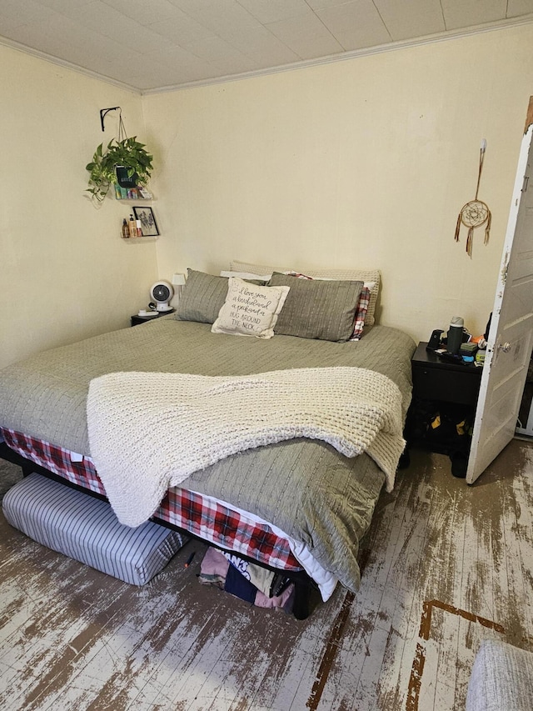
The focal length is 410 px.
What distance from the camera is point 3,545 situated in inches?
73.9

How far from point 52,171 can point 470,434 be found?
10.4 ft

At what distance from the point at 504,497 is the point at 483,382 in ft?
2.16

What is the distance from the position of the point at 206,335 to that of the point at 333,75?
6.21 feet

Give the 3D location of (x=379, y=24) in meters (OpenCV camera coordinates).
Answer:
(0.61, -1.78, 2.21)

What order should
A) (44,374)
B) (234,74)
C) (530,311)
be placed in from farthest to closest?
(234,74)
(530,311)
(44,374)

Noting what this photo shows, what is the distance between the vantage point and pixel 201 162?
10.8ft

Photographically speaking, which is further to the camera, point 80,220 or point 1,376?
point 80,220

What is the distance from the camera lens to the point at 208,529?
1484mm

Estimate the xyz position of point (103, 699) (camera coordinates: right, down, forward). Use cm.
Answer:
(-50, 106, 126)

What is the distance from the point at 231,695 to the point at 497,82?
10.2 ft

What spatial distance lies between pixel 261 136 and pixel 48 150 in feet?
4.78

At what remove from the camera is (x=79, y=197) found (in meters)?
2.97

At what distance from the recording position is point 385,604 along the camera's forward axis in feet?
5.18

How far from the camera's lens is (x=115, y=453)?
4.91ft

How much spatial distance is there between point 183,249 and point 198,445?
2612 mm

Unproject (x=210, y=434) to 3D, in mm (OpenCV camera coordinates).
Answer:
(-189, 266, 1383)

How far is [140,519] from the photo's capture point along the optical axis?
1485mm

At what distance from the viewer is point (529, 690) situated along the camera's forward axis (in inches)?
31.9

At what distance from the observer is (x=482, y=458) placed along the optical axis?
2258 mm

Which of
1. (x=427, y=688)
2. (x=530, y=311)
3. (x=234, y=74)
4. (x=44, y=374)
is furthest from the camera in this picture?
(x=234, y=74)

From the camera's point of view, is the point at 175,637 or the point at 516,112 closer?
the point at 175,637

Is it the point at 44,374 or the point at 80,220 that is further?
the point at 80,220
